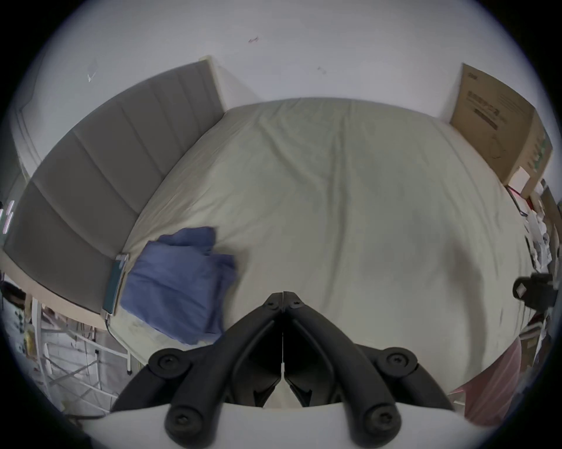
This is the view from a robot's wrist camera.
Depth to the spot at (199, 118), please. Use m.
It's about 0.603 meters away.

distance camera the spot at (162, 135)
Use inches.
The spot at (162, 135) sits about 17.1 inches away.

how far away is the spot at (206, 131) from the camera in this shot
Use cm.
About 67.9 centimeters.

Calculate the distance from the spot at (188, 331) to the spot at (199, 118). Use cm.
Around 80.7 centimeters, point to point.

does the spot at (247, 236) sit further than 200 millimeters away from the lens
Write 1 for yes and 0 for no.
1

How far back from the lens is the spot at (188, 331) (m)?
The spot at (188, 331) sits about 0.171 meters away.

